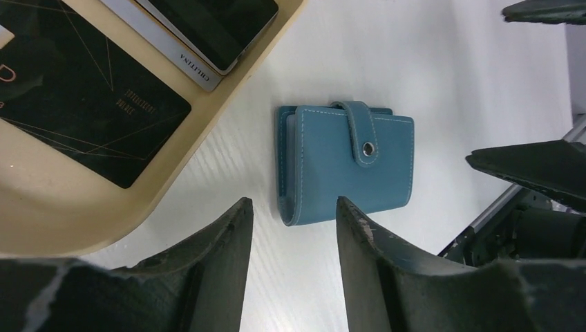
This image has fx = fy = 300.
What is the depth value of the spot at pixel (x=432, y=164)?
[1] 56.6 centimeters
[2] 80.7 centimeters
[3] 39.7 centimeters
[4] 27.9 centimeters
4
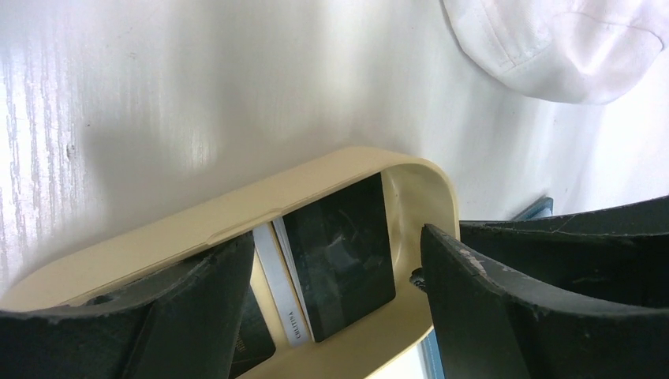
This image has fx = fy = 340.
What is the depth value of the spot at pixel (x=44, y=223)?
[1] 21.2 centimeters
[2] 6.5 centimeters
[3] 11.7 centimeters
3
